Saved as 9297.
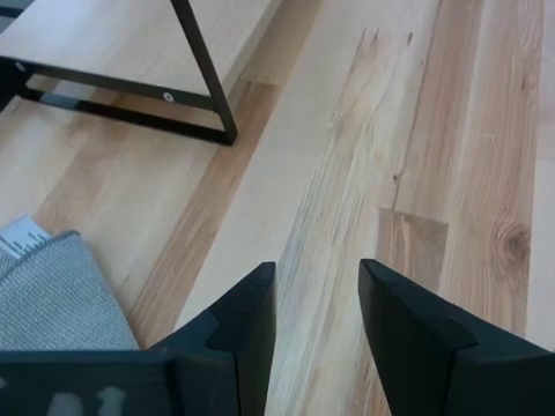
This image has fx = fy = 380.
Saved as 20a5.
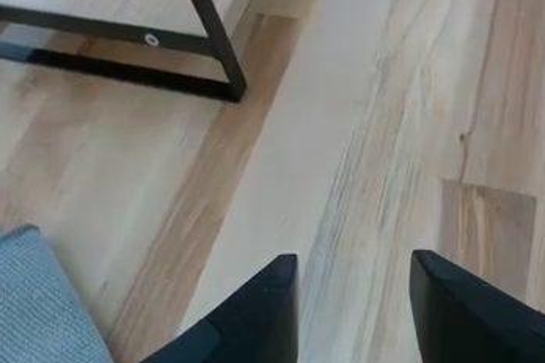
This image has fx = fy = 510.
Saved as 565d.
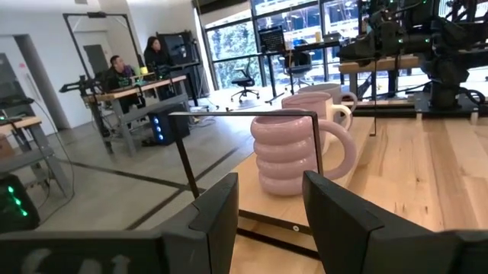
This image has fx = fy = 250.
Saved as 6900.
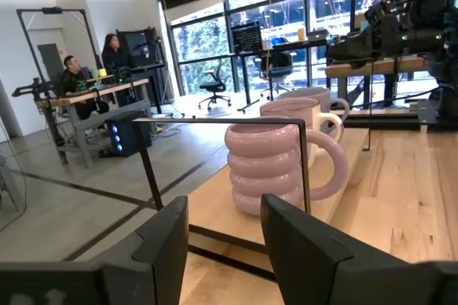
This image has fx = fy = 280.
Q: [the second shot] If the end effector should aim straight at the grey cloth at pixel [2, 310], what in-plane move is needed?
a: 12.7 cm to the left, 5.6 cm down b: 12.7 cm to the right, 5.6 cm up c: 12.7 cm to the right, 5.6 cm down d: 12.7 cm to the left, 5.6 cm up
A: a
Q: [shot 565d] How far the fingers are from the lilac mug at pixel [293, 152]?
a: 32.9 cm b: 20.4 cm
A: b
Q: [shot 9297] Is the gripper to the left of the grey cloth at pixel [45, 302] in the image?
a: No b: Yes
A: a
